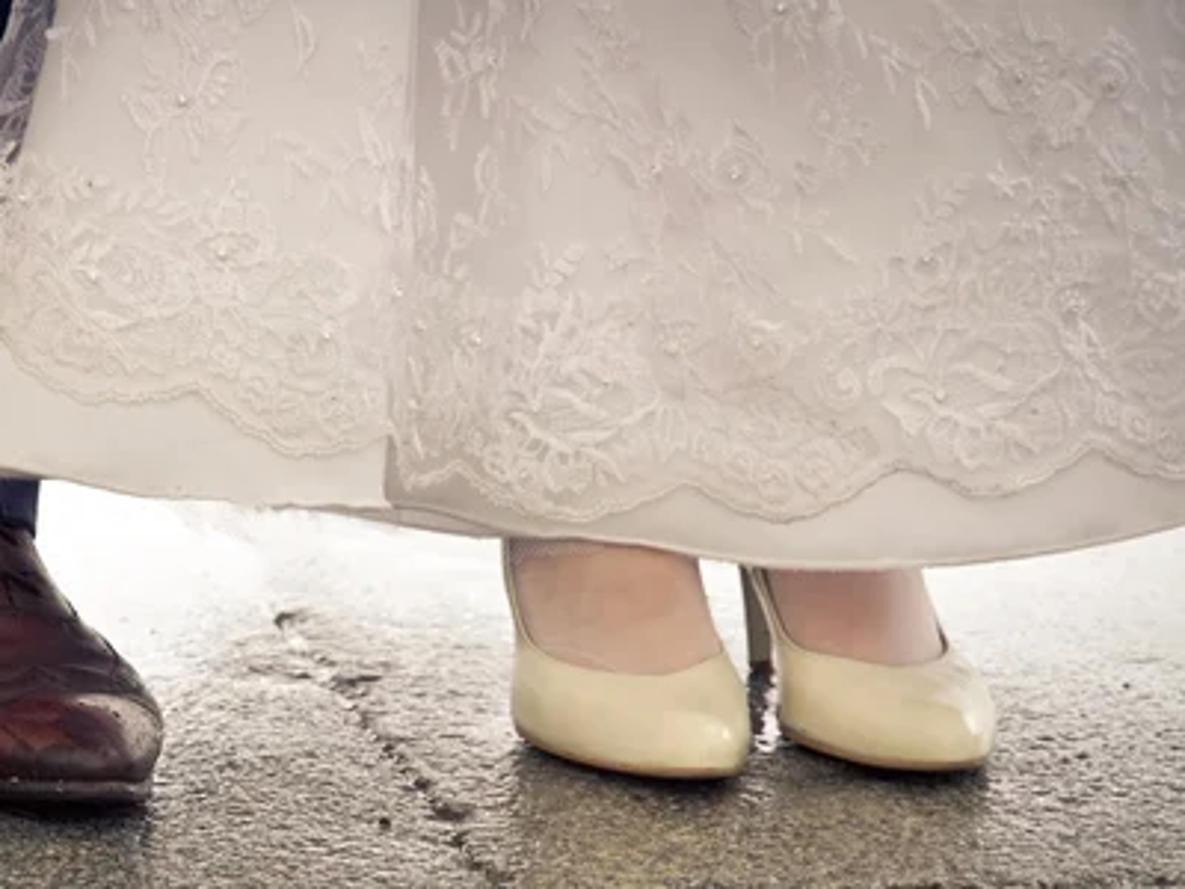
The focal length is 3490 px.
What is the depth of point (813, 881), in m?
1.285
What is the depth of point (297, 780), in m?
1.396
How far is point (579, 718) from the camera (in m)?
1.403
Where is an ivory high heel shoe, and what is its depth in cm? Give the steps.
Pixel: (872, 697)
Endpoints: (748, 644), (990, 751)
Apparent size = sqrt((990 - 748)^2 + (751 - 644)^2) = 265 px
Physical size: about 10.7 cm
Depth = focal length * physical size / apparent size = 3490 * 10.7 / 265 = 140.9 cm
